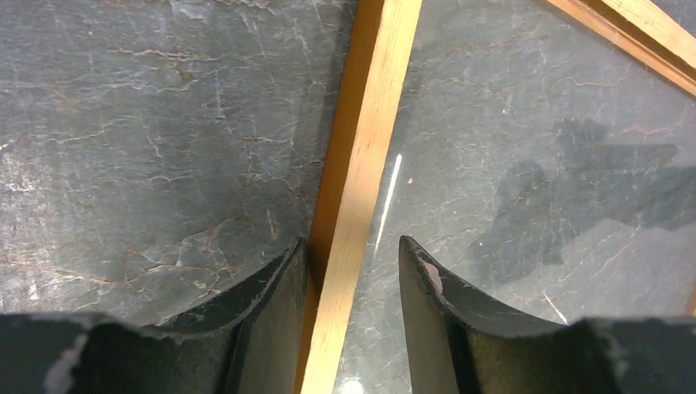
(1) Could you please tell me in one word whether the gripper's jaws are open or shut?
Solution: Open
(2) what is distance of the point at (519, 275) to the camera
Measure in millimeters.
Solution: It's roughly 224 mm from the lens.
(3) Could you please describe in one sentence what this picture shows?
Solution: A gripper with two dark fingers is positioned over a long piece of light wood lying on a grey, veined stone-like surface, with more wood visible in the top right corner.
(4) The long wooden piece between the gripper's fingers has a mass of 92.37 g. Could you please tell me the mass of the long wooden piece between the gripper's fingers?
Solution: The long wooden piece has a mass of 92.37 g.
